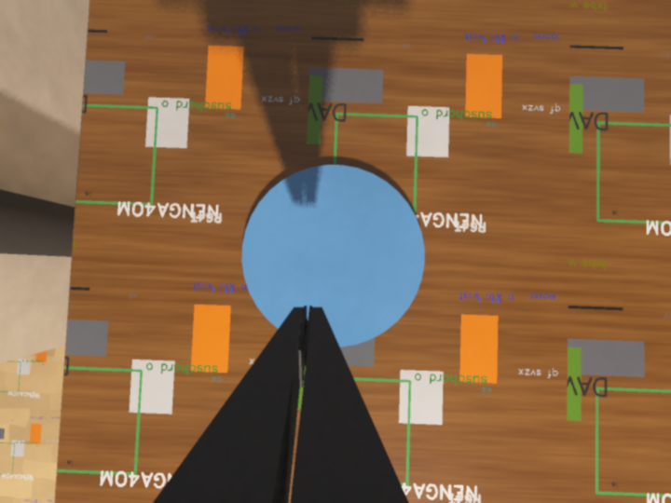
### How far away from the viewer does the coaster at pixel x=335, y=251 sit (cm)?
21.5 cm

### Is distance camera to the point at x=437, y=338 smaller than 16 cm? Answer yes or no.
no

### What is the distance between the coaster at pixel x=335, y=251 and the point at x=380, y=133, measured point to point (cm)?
7.3 cm

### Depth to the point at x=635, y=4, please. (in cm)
22.6 cm

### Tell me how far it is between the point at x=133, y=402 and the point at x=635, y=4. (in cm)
37.0 cm

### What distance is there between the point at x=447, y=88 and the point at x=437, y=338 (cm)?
14.4 cm

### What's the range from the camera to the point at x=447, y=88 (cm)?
22.4 cm

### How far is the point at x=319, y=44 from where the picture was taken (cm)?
22.5 cm

